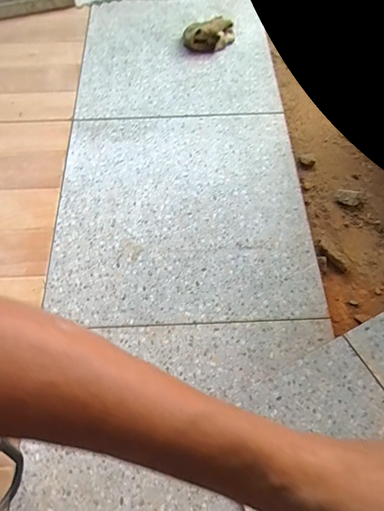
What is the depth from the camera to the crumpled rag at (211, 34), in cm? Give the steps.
Opposite edges: (183, 43), (233, 29)
Real span parallel to the image plane ≈ 14.1 cm
Apparent span = √((233 - 183)² + (43 - 29)²) = 52 px
Focal length ≈ 350 px
Distance from the camera = focal length × real span / apparent span = 350 × 14.1 / 52 = 94.9 cm
